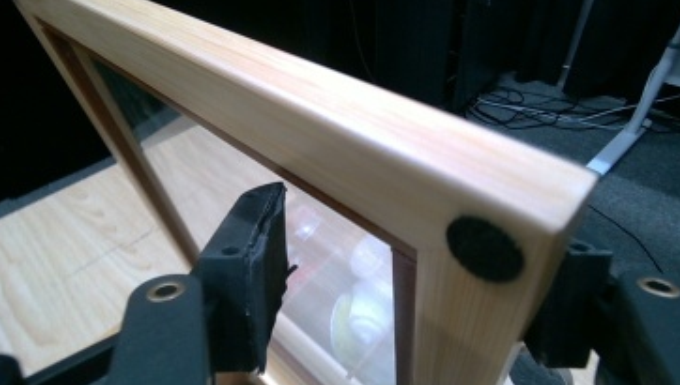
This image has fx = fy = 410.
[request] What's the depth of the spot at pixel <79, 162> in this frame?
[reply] It's 50.6 inches away.
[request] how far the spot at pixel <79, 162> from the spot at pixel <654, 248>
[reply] 69.9 inches
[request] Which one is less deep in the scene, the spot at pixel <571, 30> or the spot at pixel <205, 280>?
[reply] Closer: the spot at pixel <205, 280>
